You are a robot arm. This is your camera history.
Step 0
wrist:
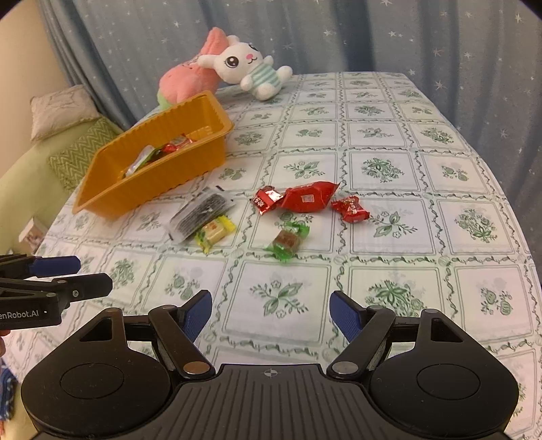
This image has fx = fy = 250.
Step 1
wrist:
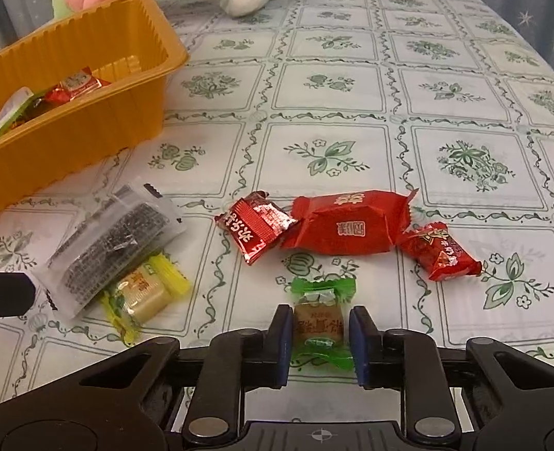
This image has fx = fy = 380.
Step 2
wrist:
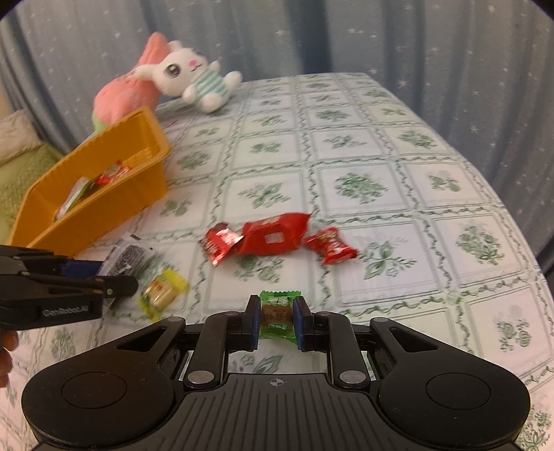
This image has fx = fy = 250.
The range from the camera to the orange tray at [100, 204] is 23.2 cm.
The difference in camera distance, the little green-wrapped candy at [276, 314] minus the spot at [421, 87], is -42.0 cm.
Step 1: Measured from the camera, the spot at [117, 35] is 34.1 cm away.
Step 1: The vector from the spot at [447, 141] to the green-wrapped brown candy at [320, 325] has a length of 17.5 cm.
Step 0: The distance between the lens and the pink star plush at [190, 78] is 44.4 cm.
